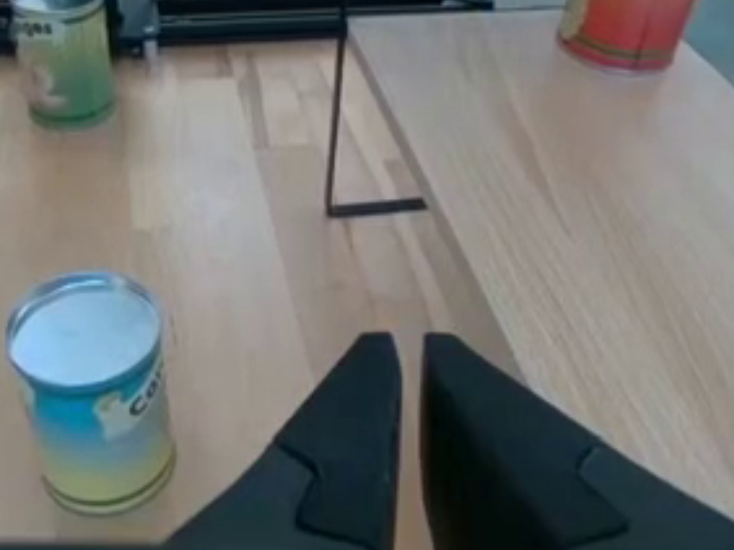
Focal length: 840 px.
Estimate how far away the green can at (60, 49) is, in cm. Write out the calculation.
Physical size: about 6.5 cm
Endpoints: (18, 55), (108, 44)
Size in the image = sqrt((108 - 18)^2 + (55 - 44)^2) = 91 px
Distance from the camera = focal length * physical size / size in the image = 840 * 6.5 / 91 = 60.0 cm
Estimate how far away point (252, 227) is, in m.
0.58
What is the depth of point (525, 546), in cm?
6.8
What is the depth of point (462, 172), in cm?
38.5
